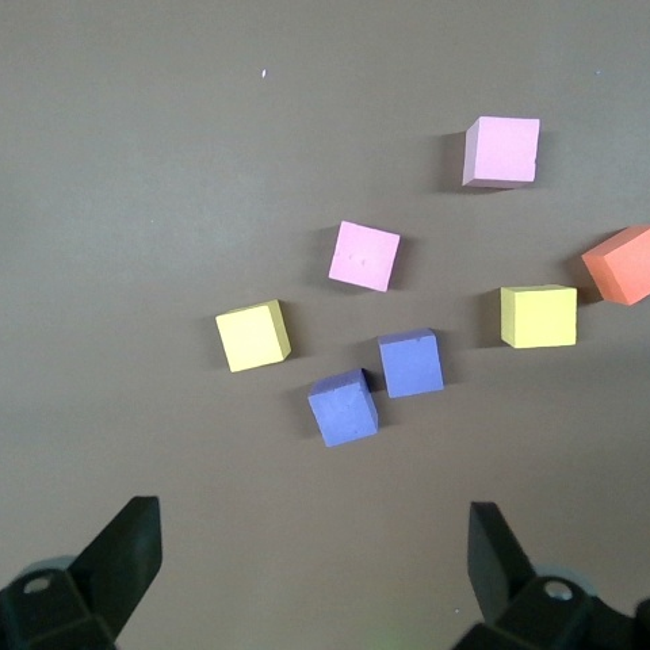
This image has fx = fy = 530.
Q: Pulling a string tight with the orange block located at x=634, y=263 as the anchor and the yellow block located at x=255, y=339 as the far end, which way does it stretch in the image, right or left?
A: left
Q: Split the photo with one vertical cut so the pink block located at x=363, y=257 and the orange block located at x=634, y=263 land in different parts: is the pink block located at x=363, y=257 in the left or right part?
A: left
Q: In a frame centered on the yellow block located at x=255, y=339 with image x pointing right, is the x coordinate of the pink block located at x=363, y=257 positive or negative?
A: positive
